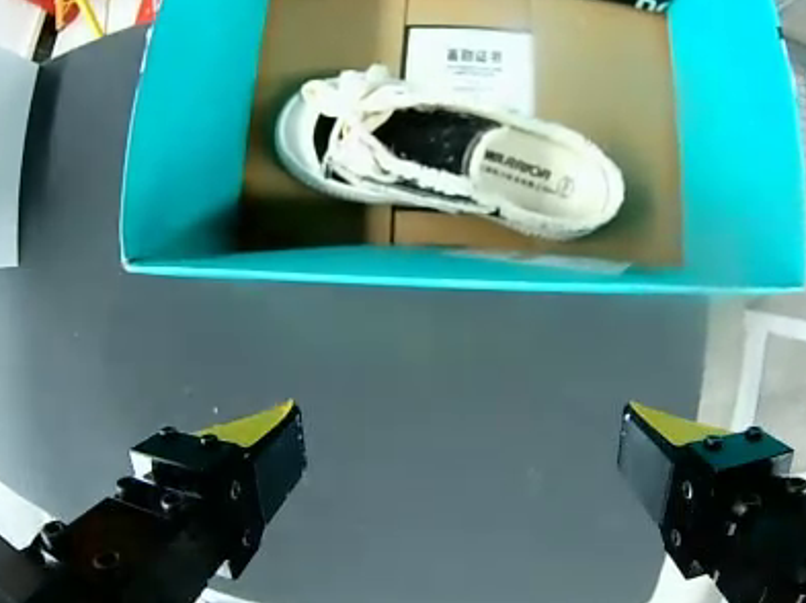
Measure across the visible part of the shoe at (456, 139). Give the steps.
Actual size ~ 7.2 cm
Endpoints: (434, 208), (469, 102)
Size in pixels = sqrt((469 - 434)**2 + (208 - 102)**2) = 112 px
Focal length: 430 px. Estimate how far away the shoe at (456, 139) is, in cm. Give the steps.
Depth = focal length * actual size / size in pixels = 430 * 7.2 / 112 = 27.6 cm
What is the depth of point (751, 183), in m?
0.24
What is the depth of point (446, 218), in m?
0.34
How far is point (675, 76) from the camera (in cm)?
33.7
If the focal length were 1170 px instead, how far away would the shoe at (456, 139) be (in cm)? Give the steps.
Depth = focal length * actual size / size in pixels = 1170 * 7.2 / 112 = 75.2 cm
